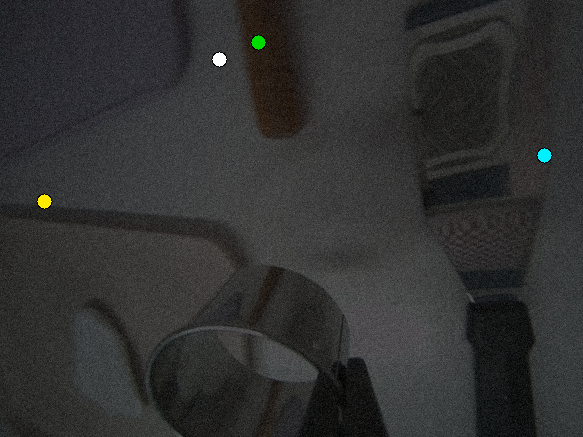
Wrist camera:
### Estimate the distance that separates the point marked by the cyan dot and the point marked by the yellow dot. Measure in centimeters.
39.3 cm

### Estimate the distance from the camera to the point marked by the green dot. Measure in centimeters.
13.6 cm

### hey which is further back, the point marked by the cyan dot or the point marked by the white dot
The point marked by the white dot

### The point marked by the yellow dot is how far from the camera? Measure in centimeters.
26.8 cm

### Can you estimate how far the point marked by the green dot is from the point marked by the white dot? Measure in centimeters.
5.0 cm

